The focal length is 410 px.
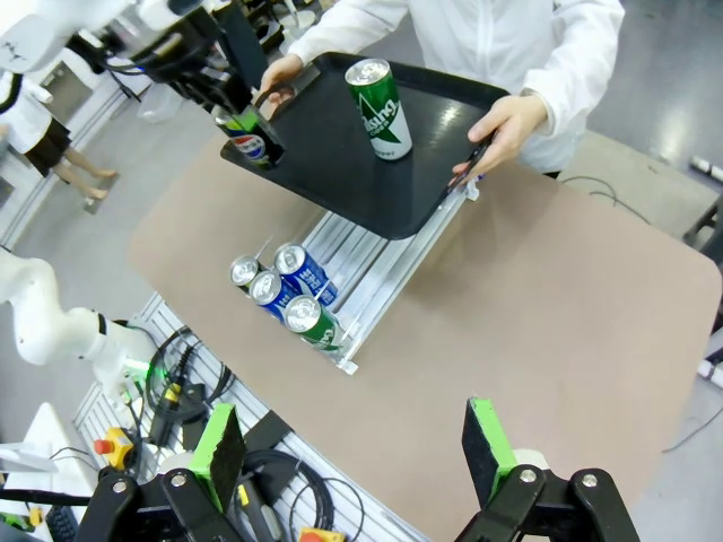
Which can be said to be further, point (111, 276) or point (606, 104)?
point (111, 276)

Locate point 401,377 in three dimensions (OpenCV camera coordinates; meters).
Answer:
(0.059, 0.142, 0.603)

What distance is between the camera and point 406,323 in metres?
0.64

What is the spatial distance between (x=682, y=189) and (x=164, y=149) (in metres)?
3.27

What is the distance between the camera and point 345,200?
0.53 metres

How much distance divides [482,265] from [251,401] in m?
0.54

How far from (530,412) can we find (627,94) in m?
2.10

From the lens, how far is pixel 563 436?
494 mm

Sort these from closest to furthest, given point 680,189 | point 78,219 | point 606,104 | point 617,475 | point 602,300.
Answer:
point 617,475
point 602,300
point 680,189
point 606,104
point 78,219

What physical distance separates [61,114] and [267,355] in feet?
13.53

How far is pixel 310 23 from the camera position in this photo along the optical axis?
279.3 centimetres

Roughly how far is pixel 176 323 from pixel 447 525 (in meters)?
0.80

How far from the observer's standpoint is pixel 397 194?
0.51m

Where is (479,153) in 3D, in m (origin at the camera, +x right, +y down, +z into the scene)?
(0.146, -0.161, 0.481)

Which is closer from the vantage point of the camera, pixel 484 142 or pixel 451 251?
pixel 484 142

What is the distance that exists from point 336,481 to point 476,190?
584 millimetres

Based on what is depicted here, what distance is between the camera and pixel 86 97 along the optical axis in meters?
3.20

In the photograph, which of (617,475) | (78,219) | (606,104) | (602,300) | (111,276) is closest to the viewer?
(617,475)

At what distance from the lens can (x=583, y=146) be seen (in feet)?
5.56

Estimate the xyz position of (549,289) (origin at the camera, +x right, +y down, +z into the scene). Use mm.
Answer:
(287, 11, 587)

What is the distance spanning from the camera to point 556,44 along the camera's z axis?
55.5 cm

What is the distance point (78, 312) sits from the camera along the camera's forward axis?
749mm

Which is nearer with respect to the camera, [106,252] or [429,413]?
[429,413]
